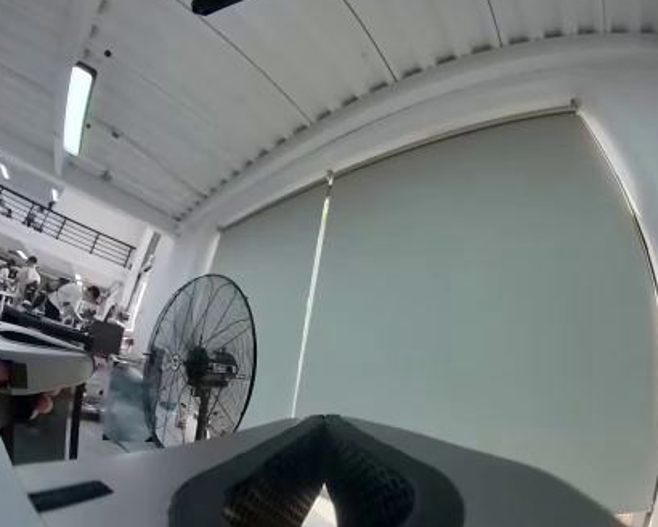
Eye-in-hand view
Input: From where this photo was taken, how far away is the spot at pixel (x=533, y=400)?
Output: 0.64 metres
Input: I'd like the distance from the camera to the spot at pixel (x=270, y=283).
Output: 1.85 metres
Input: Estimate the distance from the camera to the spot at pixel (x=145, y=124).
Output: 1.85 metres
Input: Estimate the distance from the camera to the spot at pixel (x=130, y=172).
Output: 2.49 metres
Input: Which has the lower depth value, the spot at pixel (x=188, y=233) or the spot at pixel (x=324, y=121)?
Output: the spot at pixel (x=324, y=121)
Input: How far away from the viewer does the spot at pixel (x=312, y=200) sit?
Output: 1.97 metres
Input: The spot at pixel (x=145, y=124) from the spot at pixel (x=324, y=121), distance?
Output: 1.73 metres
